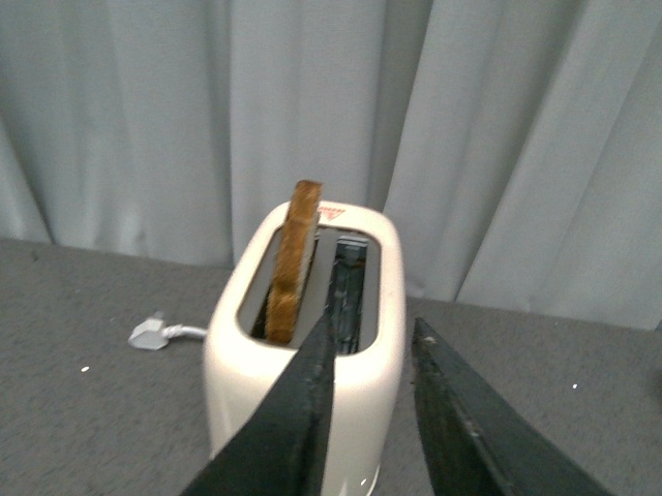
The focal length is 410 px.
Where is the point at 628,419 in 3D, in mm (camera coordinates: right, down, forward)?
(303, 168, 416)

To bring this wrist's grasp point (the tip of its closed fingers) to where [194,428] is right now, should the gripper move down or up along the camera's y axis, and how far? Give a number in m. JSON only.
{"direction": "down", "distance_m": 0.137}

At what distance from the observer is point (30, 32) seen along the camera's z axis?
0.44 meters

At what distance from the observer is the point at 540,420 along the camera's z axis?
0.41 metres

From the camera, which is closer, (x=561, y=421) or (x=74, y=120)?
(x=561, y=421)

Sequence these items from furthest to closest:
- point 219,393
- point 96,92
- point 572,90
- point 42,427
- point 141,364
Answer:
point 96,92 → point 141,364 → point 572,90 → point 42,427 → point 219,393

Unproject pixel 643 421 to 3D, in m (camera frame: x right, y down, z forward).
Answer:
(0.318, 0.170, 0.415)

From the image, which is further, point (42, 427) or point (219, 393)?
point (42, 427)

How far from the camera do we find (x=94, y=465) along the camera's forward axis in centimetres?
33.3

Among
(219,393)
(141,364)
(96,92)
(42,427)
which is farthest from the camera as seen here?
(96,92)

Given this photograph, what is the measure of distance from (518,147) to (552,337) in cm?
24.0

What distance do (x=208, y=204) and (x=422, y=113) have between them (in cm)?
28.5

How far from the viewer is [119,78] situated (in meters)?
0.45

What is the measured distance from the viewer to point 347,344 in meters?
0.25

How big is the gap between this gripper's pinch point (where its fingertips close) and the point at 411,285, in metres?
0.46

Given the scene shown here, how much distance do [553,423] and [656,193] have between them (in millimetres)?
270

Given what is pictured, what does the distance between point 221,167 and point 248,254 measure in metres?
0.23

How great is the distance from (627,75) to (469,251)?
0.766 feet

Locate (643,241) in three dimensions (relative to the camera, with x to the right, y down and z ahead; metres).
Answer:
(0.365, -0.015, 0.476)

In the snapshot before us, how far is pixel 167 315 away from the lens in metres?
0.49

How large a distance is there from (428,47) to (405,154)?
10.6cm

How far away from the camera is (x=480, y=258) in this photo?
50.1cm

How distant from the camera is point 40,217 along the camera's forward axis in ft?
1.87

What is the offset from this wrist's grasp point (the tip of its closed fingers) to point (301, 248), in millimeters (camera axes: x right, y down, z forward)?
(-26, -21, 127)

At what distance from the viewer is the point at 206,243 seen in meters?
0.56

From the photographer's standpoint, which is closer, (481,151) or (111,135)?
(481,151)

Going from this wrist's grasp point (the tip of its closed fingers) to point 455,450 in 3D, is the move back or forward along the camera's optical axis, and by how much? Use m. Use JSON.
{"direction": "back", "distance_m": 0.029}
